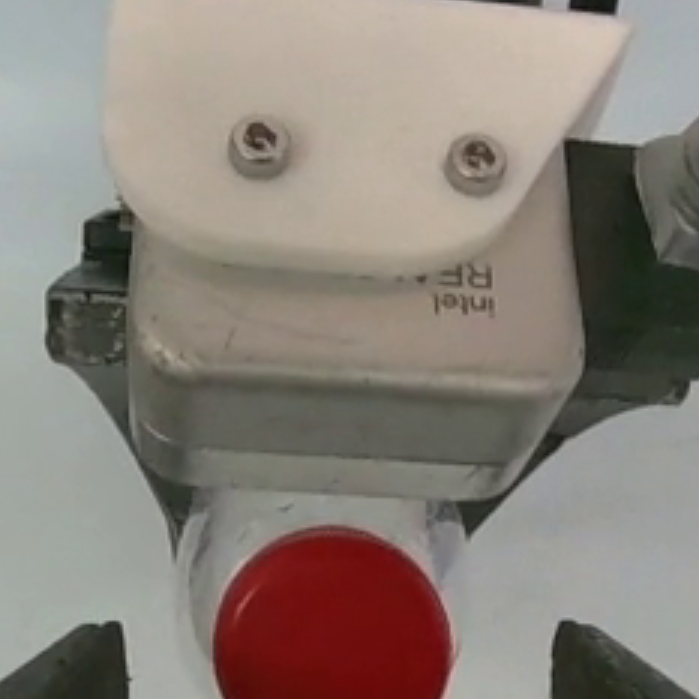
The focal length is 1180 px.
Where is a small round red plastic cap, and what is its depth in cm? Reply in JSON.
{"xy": [334, 649], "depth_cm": 14.7}
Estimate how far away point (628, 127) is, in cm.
52.3
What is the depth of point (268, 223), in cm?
10.1
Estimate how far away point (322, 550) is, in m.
0.147
